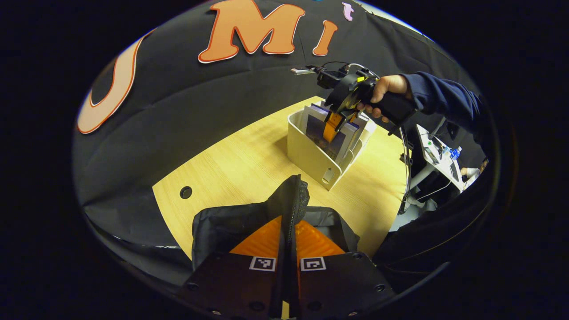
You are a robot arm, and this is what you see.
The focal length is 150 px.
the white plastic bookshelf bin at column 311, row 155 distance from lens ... 44.4 centimetres.
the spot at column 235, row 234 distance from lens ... 32.0 centimetres.
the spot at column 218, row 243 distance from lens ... 29.1 centimetres.
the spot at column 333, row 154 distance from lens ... 41.5 centimetres.
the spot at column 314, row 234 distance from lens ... 10.2 centimetres.
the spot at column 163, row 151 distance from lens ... 40.2 centimetres.
